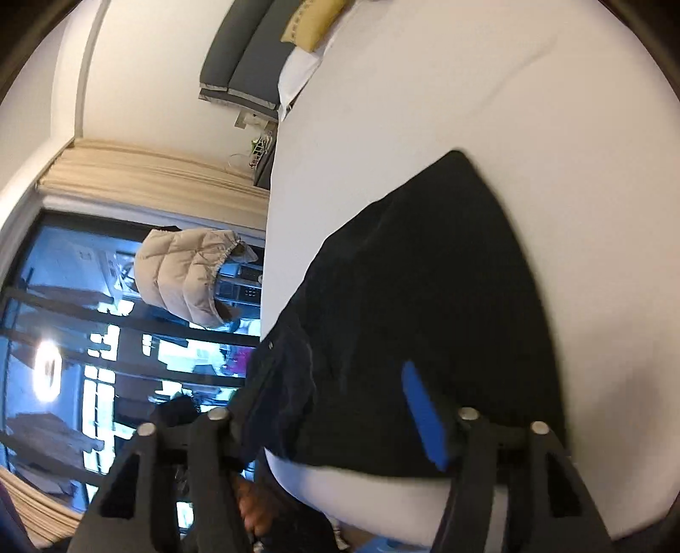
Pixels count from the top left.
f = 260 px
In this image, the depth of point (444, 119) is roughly 7.6 inches.
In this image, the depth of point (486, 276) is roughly 5.4 inches.
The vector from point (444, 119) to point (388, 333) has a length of 8.1 inches.
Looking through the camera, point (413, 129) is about 9.2 inches away.
